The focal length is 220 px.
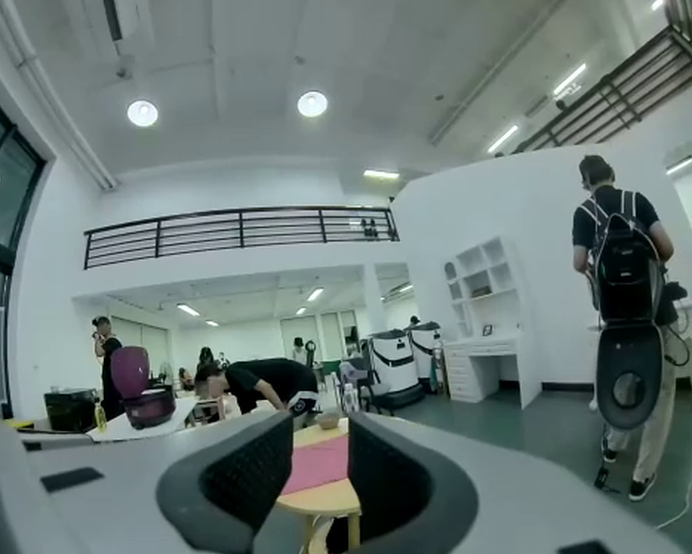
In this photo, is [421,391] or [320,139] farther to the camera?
[320,139]

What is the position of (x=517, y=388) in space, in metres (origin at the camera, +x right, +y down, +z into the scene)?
(2.258, 1.358, 2.315)

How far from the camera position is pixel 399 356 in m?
3.000

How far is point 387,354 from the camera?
9.812 feet

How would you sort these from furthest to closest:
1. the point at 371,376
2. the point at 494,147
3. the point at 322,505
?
the point at 494,147
the point at 371,376
the point at 322,505

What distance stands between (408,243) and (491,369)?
2591 mm

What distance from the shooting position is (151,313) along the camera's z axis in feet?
13.484

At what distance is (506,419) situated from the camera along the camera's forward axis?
1.689 metres

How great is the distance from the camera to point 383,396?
2.683 m

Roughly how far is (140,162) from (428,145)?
650.1 centimetres

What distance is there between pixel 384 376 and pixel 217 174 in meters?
4.847

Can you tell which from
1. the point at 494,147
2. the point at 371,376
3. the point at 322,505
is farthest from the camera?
the point at 494,147

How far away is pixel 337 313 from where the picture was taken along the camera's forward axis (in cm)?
618.8

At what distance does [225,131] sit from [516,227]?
4.929m

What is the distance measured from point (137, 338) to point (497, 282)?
7.526 m

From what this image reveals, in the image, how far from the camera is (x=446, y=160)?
218.08 inches

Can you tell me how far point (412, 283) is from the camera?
4170 mm

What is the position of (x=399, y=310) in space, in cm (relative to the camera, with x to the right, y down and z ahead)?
(137.8, 83.9, 565.1)

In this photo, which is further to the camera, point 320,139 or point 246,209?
point 320,139

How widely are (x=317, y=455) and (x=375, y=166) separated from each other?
18.646 ft

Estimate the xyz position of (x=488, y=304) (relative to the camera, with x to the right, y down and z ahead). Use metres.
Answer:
(1.907, 0.326, 2.748)

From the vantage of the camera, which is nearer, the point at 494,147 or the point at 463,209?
the point at 463,209

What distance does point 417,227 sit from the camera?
398.3 centimetres
